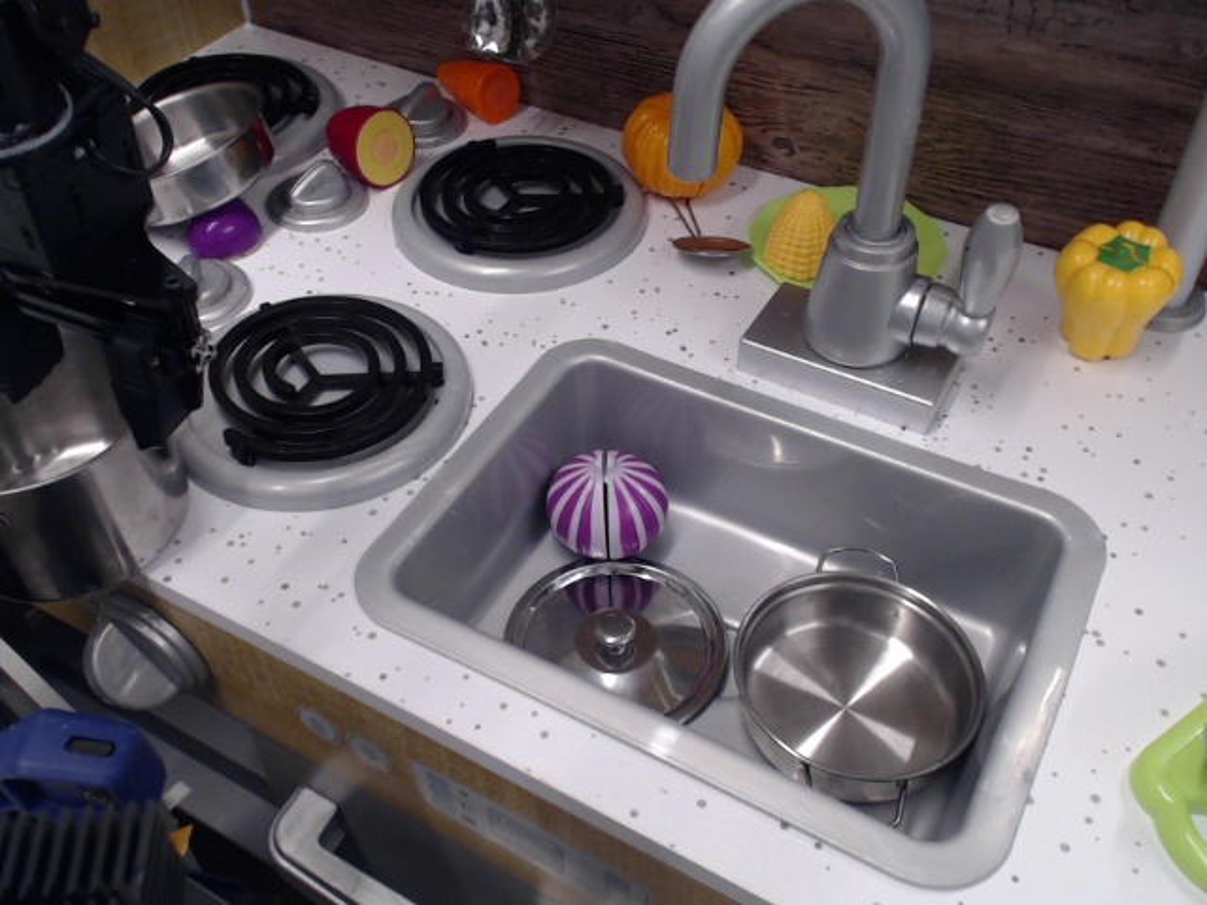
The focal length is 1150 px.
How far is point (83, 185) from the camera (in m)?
0.327
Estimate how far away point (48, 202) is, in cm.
31.6
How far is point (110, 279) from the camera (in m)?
0.331
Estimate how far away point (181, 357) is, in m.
0.345
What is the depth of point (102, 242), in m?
0.342
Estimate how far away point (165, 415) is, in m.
0.362
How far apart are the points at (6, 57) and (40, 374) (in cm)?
13.6
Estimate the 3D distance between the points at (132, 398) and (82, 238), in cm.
5.0
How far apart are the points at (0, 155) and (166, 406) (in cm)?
9.9
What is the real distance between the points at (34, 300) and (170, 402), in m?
0.050
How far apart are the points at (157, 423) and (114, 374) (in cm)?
2.2
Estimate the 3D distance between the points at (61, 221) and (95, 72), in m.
0.044
